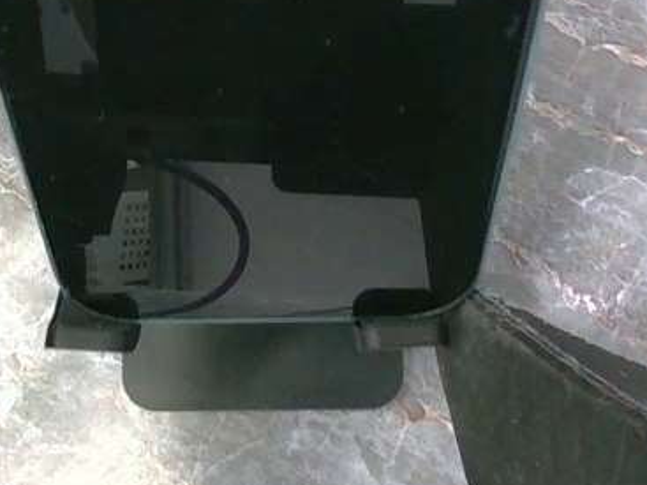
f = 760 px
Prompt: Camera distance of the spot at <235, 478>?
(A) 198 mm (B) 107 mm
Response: A

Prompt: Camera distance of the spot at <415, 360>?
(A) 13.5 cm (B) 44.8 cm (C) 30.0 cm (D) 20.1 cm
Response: D

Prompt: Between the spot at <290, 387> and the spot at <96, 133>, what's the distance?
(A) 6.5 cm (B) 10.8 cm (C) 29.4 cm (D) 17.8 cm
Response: B

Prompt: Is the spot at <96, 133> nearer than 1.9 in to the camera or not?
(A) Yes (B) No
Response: B

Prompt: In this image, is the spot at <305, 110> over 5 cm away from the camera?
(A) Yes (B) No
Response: A

